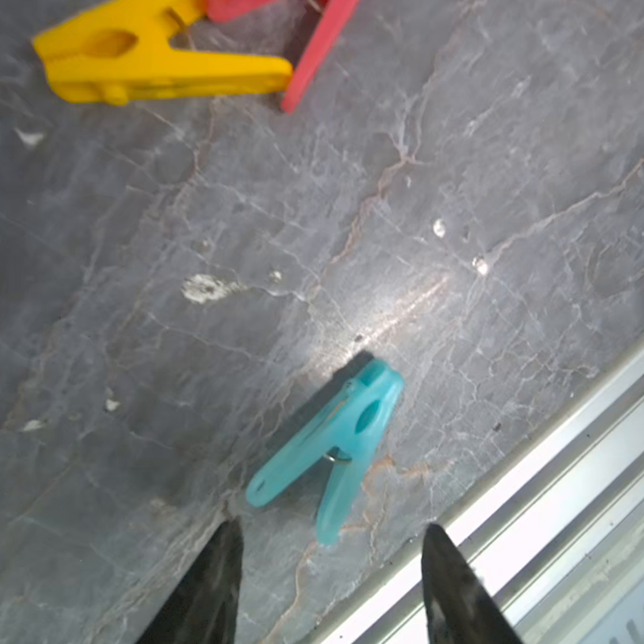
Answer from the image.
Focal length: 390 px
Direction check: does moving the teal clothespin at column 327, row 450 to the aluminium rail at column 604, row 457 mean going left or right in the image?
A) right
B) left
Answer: A) right
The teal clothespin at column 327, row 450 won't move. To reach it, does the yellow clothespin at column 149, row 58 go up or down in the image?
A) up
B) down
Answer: B) down
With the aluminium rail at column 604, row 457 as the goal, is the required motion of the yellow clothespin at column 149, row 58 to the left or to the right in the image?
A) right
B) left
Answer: A) right
